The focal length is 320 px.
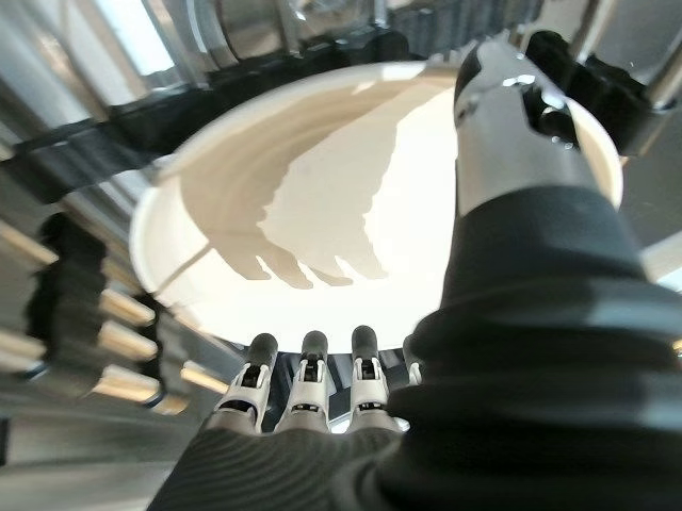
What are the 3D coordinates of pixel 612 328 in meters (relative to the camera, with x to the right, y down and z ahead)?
(0.036, 0.009, 0.043)

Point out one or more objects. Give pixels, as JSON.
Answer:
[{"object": "plate", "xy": [351, 202]}]

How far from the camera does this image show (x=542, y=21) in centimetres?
11.0

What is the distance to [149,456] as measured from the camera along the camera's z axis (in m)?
0.186

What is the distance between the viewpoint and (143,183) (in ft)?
0.420

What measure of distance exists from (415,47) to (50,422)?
20.4 cm

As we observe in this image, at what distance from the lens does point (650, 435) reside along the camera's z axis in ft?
0.128

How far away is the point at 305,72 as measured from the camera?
117 millimetres

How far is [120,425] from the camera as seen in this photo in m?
0.167

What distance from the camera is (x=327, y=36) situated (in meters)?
0.111

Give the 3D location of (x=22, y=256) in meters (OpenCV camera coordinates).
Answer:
(-0.094, -0.001, 0.099)

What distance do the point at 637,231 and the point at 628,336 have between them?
13.58 inches

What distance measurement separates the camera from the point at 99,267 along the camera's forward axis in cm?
12.4
